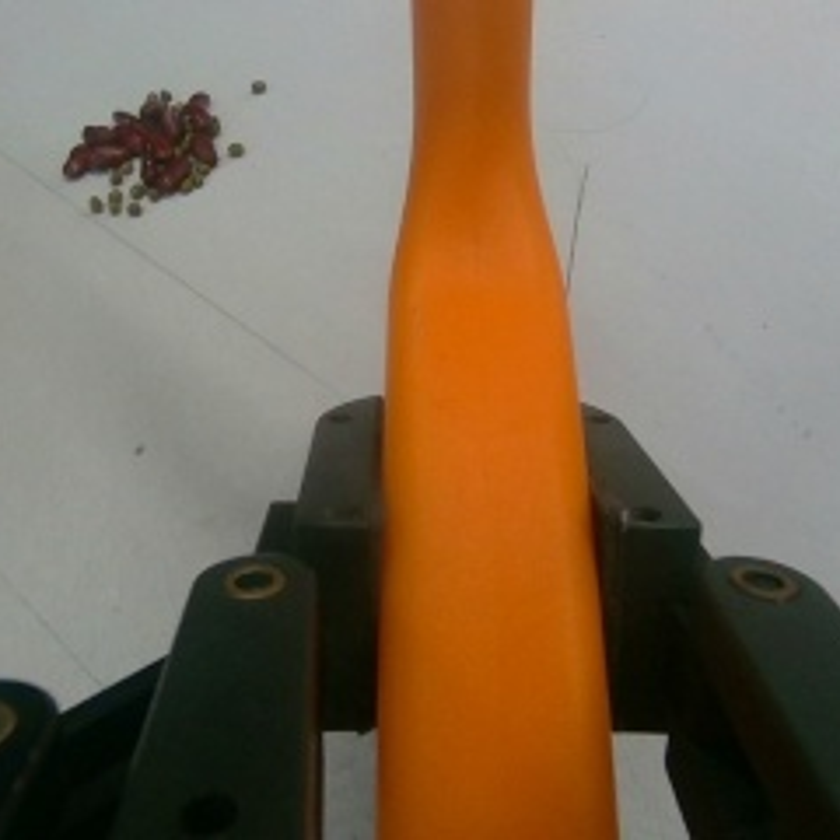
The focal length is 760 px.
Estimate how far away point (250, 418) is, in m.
0.21
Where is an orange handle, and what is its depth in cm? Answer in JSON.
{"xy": [495, 726], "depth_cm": 7.0}
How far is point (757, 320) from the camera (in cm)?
22.2
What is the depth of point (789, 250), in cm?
23.7
